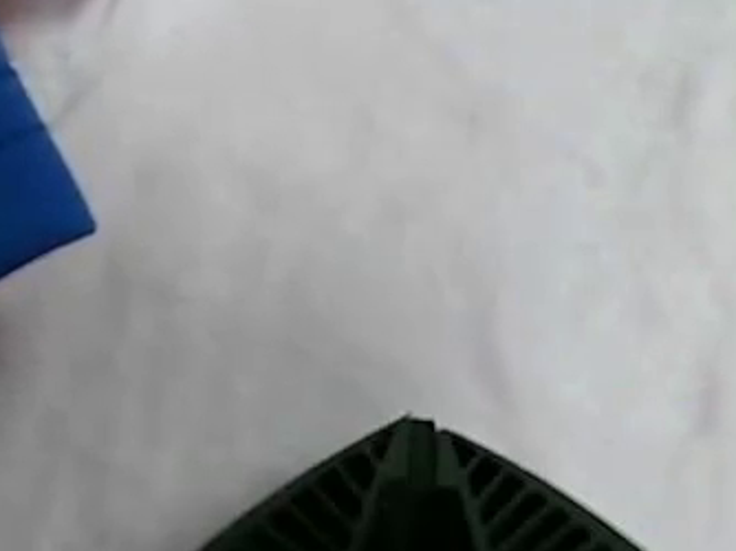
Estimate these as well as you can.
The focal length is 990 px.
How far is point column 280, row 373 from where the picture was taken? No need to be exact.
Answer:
Depth: 15 centimeters.
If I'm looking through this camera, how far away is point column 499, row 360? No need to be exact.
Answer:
About 14 centimeters from the camera.
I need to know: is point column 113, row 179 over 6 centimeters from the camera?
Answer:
yes
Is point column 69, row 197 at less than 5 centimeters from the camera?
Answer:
no
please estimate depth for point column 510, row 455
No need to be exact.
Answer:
The depth is 14 centimeters.
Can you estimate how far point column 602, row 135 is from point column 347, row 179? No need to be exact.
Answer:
4 centimeters
